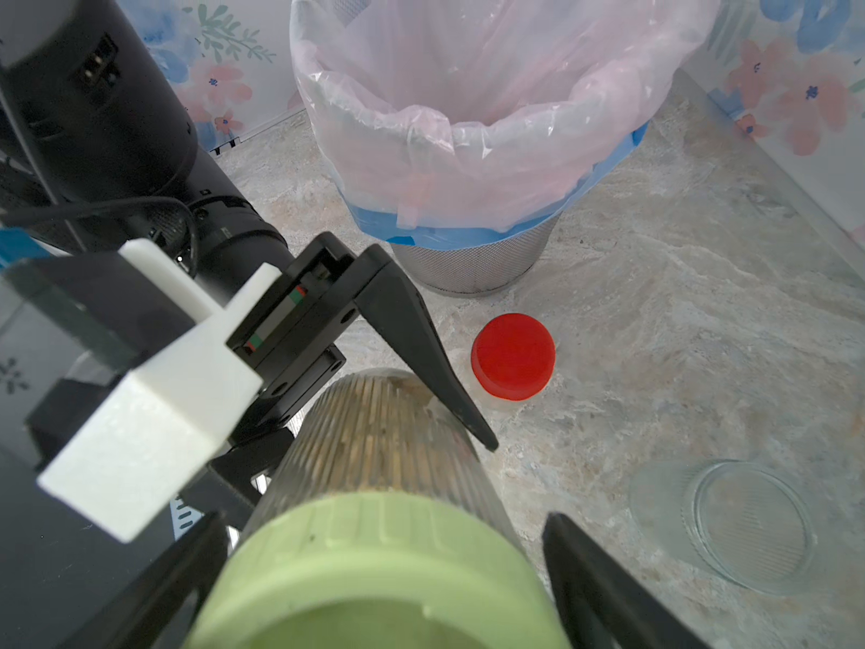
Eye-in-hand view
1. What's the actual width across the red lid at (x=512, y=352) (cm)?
7.0 cm
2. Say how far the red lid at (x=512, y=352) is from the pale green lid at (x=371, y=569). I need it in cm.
27.9 cm
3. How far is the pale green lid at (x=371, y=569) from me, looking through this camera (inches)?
2.4 in
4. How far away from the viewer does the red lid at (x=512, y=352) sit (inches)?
12.5 in
